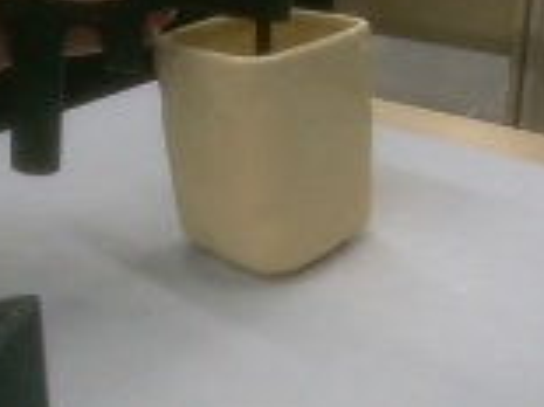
the spot at x=359, y=163 camera depth: 381 mm
the spot at x=43, y=149 camera distance: 367 mm
the spot at x=233, y=85 distance from lens: 336 mm
the spot at x=440, y=387 camera depth: 299 mm
more distant: the spot at x=314, y=1 or the spot at x=321, y=363: the spot at x=314, y=1
sensor-to-spot at x=156, y=212 distance: 459 mm
the spot at x=43, y=149 → the spot at x=359, y=163 length: 153 mm
